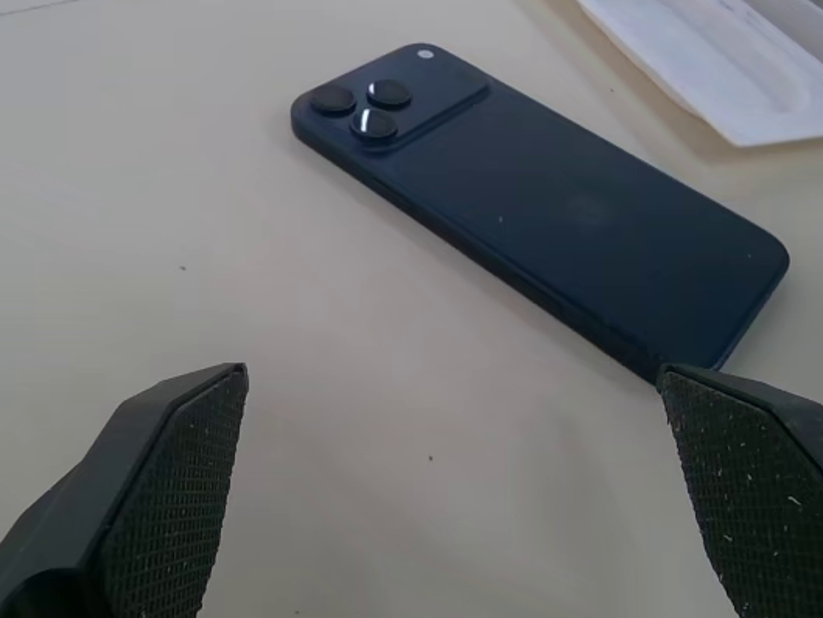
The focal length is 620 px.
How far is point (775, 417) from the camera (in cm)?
7.3
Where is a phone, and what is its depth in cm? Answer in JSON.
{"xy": [559, 238], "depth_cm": 17.7}
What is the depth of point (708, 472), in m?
0.087
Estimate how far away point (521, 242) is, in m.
0.175
